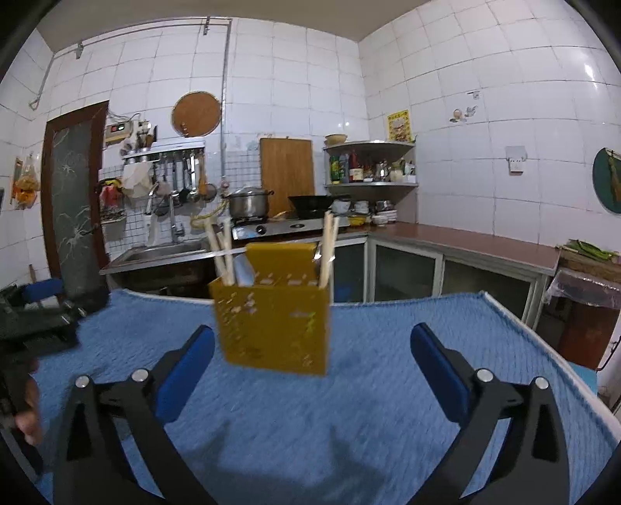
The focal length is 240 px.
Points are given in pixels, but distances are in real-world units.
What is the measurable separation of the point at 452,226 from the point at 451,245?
2.121ft

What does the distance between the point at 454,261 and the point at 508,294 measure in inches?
11.92

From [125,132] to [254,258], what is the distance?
1.63 metres

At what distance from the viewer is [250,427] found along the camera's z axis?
20.7cm

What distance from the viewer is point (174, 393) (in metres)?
0.06

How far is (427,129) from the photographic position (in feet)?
4.83

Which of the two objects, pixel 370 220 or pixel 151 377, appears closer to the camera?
pixel 151 377

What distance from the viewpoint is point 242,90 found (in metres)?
1.45

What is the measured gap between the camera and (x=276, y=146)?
5.420 feet

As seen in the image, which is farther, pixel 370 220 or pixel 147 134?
pixel 370 220

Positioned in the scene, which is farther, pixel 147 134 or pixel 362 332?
pixel 147 134

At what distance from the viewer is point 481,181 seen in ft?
3.94

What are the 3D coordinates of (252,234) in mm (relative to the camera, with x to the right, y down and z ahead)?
(-298, -107, 1198)

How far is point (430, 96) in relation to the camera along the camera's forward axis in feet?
4.44

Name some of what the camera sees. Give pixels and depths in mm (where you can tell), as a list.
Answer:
- gas stove [287,227]: 1293 mm
- lidded steel pot [248,202]: 1280 mm
- black wok [311,202]: 1472 mm
- sink [163,253]
- wooden cutting board [286,175]: 1727 mm

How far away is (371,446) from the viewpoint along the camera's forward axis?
6.98 inches

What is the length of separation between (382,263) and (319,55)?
194.4 cm

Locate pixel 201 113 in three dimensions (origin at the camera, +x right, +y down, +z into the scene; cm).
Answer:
(-76.8, -99.6, 133.5)
